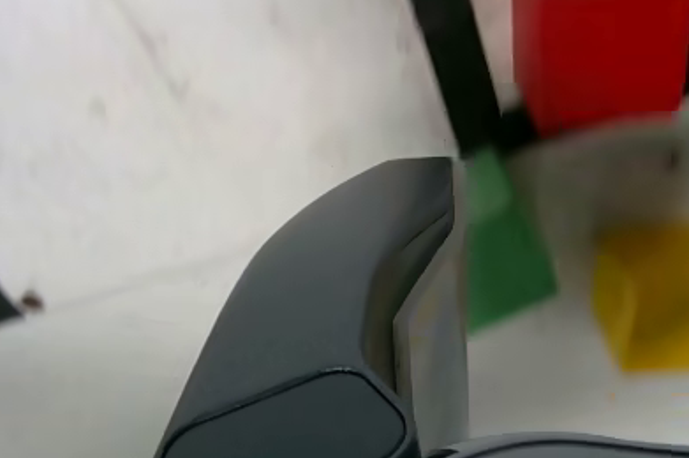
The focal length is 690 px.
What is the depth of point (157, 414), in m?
0.285
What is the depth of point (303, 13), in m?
0.204
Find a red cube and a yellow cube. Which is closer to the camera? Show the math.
Red cube: at (600, 18), depth ≈ 17.6 cm
Yellow cube: at (670, 295), depth ≈ 23.6 cm
Compare the depths: 17.6 < 23.6
Answer: red cube
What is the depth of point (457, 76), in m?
0.220
